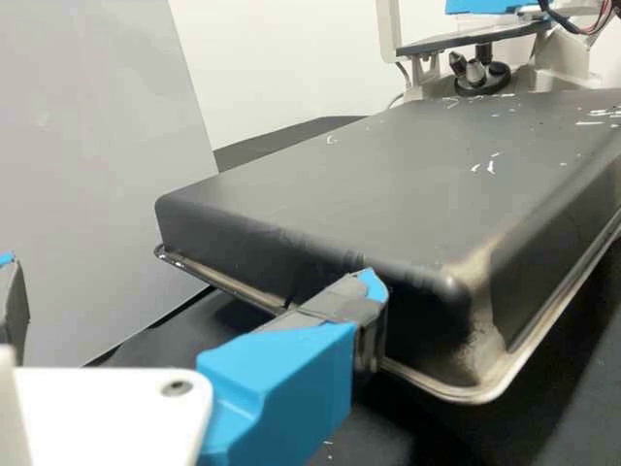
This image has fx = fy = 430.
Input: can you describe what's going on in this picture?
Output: a dark metal pan is sitting upside down on a black surface, with worn, discolored patches along its rim and corner. a blue and white gripper with a dark padded fingertip is right up against its near side. there's a pale wall behind, and some white and blue equipment at the top right.
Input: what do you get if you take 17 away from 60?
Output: 43
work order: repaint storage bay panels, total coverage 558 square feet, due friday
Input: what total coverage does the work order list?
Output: the work order lists a total coverage of 558 square feet.
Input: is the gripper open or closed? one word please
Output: open
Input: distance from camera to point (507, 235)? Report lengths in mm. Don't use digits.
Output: one hundred eighty-four millimetres
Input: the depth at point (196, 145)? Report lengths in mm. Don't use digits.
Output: four hundred four millimetres
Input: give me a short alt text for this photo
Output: robot gripper at the edge of an upside-down dark pan
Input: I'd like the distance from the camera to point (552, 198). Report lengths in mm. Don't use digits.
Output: two hundred eleven millimetres
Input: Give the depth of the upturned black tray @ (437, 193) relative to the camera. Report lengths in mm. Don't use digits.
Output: two hundred thirty-eight millimetres
